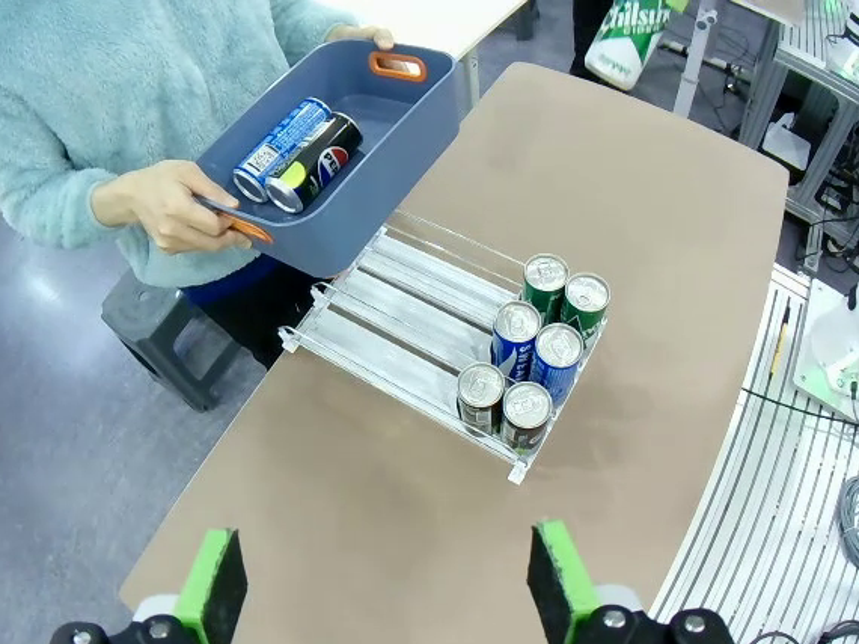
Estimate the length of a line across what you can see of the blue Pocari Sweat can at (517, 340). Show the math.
True size: about 4.6 cm
Edges: (493, 336), (534, 344)
Size in pixels = sqrt((534 - 493)^2 + (344 - 336)^2) = 42 px
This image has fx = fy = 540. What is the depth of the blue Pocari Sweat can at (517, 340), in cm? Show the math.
Depth = focal length * true size / size in pixels = 540 * 4.6 / 42 = 59.1 cm
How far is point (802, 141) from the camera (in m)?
1.543
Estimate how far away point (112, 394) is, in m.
1.867
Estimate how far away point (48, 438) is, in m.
1.830
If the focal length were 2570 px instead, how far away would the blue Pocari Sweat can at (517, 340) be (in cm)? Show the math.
Depth = focal length * true size / size in pixels = 2570 * 4.6 / 42 = 281.5 cm
